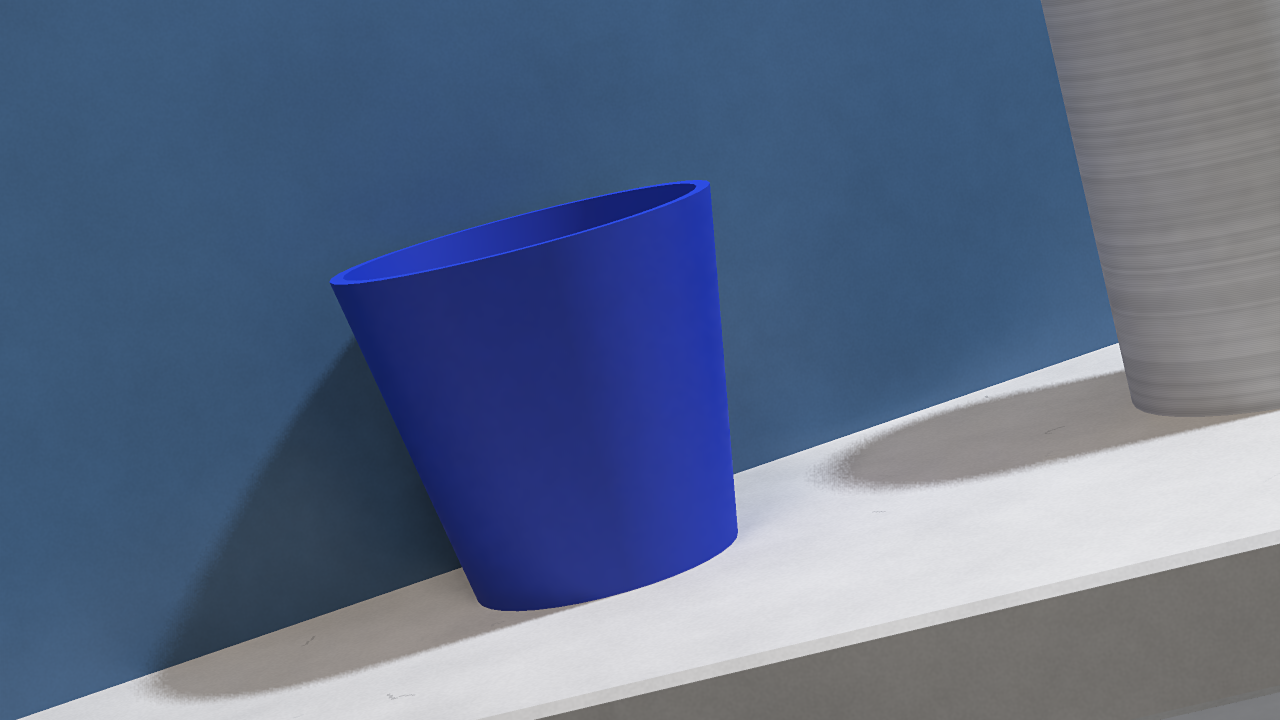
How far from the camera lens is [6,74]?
54.6 centimetres

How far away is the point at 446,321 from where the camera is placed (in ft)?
1.672

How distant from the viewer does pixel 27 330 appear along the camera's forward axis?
1.807 ft

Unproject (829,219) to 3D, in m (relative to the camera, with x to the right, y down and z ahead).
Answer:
(0.048, -0.036, 0.624)

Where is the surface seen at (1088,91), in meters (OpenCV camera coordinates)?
(0.100, -0.060, 0.550)

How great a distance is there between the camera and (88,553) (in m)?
0.558

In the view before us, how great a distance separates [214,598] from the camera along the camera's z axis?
1.868 ft

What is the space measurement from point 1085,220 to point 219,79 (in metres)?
0.233

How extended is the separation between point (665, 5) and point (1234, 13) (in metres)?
0.145

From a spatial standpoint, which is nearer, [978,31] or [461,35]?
[461,35]

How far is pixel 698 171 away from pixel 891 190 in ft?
0.177

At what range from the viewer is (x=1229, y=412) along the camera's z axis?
54.6 cm

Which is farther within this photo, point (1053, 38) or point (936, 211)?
point (936, 211)

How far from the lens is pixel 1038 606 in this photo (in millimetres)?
451

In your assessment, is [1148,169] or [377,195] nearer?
[1148,169]

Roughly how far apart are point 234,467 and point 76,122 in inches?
3.39

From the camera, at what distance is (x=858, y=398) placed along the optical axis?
63.0 centimetres

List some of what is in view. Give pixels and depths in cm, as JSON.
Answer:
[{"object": "cup", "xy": [561, 391], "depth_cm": 51.2}]
